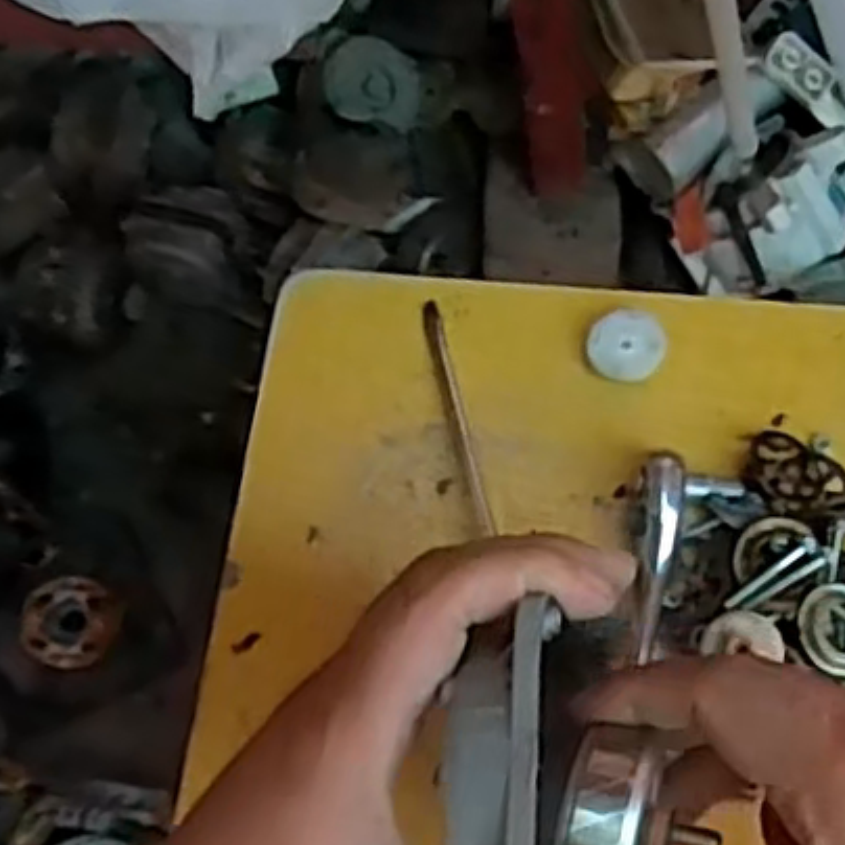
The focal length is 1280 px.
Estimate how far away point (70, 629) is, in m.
0.865
